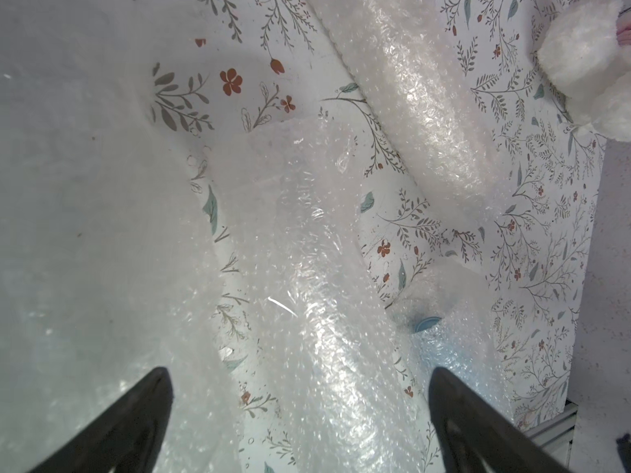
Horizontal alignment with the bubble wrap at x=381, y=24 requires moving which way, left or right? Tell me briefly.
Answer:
It's right for the bubble wrap at x=381, y=24.
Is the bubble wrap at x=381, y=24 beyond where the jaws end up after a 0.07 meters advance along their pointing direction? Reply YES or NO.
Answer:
YES.
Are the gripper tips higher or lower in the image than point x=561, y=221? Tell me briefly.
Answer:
In the image, the gripper tips appear lower than point x=561, y=221.
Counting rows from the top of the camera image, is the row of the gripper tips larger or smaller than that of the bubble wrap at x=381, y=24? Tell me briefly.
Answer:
The row number is larger for the gripper tips.
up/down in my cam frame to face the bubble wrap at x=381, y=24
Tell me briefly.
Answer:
Shift up.
